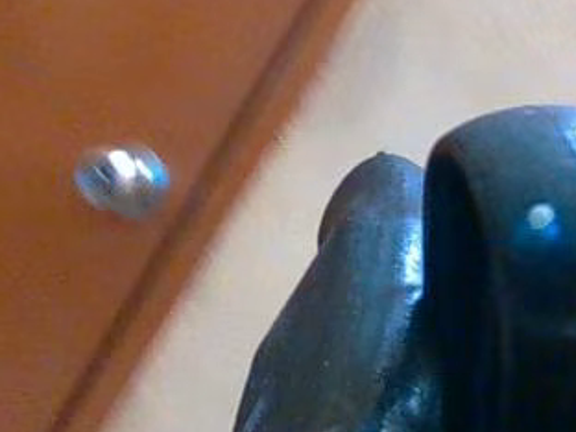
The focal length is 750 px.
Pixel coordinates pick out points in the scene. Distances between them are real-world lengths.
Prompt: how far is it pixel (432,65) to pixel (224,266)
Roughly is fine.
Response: 25 cm.

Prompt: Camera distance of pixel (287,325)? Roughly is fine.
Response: 7 cm.

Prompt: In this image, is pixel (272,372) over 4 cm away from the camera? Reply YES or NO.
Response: YES.

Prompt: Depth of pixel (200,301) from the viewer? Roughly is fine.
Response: 68 cm.

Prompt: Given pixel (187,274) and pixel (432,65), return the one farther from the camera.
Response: Pixel (187,274).

